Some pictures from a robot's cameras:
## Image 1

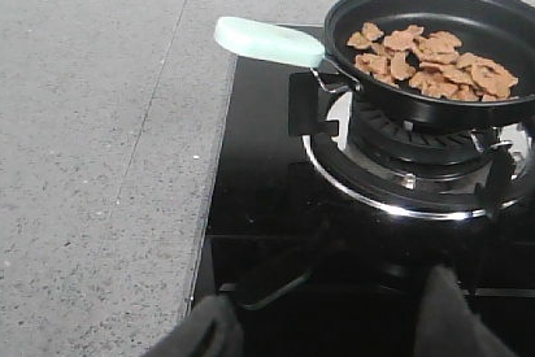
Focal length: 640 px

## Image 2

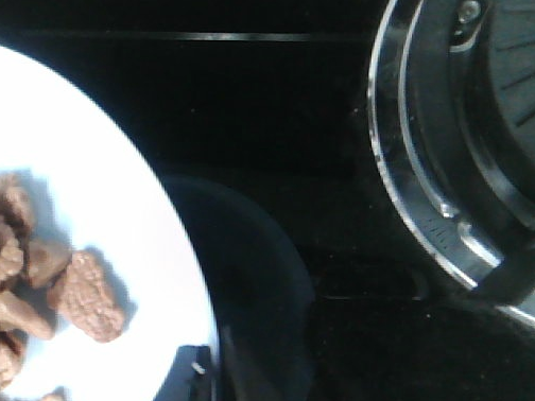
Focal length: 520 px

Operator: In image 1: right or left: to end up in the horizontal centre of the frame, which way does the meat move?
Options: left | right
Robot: left
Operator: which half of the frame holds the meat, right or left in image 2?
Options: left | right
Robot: left
